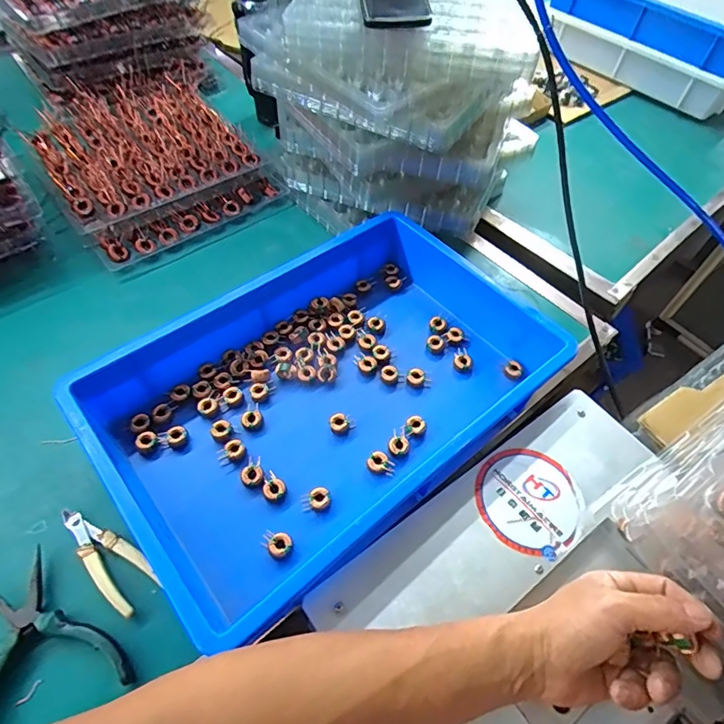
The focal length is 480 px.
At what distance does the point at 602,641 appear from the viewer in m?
0.313

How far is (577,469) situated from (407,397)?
18.5cm

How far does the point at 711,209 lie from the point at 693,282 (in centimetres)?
61.5

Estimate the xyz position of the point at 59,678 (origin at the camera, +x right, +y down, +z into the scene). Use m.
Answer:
(-0.238, 0.249, 0.377)

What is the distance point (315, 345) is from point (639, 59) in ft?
3.015

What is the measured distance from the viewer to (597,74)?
1009 millimetres

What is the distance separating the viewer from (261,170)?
2.343 ft

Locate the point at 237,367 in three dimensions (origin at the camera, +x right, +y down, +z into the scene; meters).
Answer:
(-0.138, 0.006, 0.531)

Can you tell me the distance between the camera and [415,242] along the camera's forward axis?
0.616 metres

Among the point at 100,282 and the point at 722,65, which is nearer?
the point at 100,282

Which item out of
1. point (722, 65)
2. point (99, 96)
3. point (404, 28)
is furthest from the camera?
point (722, 65)

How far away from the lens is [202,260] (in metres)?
0.673

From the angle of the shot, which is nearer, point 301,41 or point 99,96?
point 301,41

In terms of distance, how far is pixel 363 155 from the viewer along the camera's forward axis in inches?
22.73

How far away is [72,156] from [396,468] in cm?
64.0

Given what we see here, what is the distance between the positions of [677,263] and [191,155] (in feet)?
4.121

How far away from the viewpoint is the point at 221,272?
0.685 metres

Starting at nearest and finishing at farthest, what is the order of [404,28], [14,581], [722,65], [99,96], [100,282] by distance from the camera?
[14,581], [404,28], [100,282], [99,96], [722,65]

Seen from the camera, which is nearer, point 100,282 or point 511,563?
point 511,563

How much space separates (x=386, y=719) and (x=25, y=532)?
1.162ft

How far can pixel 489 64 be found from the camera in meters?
0.536

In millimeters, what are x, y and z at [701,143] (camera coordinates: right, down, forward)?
(634, -409, 894)

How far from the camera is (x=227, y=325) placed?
522mm
